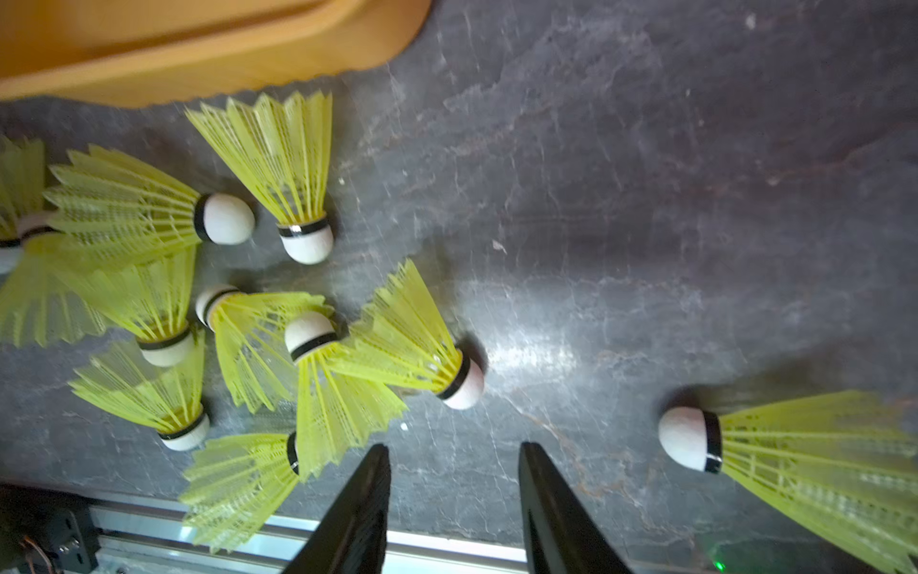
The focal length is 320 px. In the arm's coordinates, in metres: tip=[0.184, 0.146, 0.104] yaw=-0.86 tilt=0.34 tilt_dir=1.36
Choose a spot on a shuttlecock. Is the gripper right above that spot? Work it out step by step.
Shuttlecock: at (820, 455)
Going straight down, the gripper lands at: (490, 340)
Offset right in the picture ≈ 0.137 m
Offset up in the picture ≈ -0.020 m
Picture right, in the arm's axes = (cos(yaw), sin(yaw)) = (cos(-0.86), sin(-0.86)) = (0.652, -0.758)
Picture up, in the arm's axes = (-sin(yaw), cos(yaw)) = (0.758, 0.652)
Move = offset right · picture right + offset up · picture up = 0.137 · (0.652, -0.758) + (-0.020) · (0.758, 0.652) = (0.074, -0.117) m
Goal = tip + move = (0.184, 0.146) + (0.074, -0.117) = (0.258, 0.029) m
Length of the move = √(0.074² + (-0.117)²) = 0.138 m
Lined up (within 0.02 m)? 0.138 ≥ 0.02, so no
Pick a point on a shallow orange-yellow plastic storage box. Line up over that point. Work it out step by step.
Shallow orange-yellow plastic storage box: at (202, 58)
Going straight down, the gripper lands at: (490, 340)
Offset right in the picture ≈ -0.102 m
Offset up in the picture ≈ 0.121 m
Picture right, in the arm's axes = (cos(yaw), sin(yaw)) = (cos(-0.86), sin(-0.86)) = (0.652, -0.758)
Picture up, in the arm's axes = (-sin(yaw), cos(yaw)) = (0.758, 0.652)
Move = offset right · picture right + offset up · picture up = -0.102 · (0.652, -0.758) + 0.121 · (0.758, 0.652) = (0.025, 0.156) m
Goal = tip + move = (0.184, 0.146) + (0.025, 0.156) = (0.209, 0.302) m
Length of the move = √(0.025² + 0.156²) = 0.158 m
Lined up before the move (within 0.02 m)? 0.158 ≥ 0.02, so no
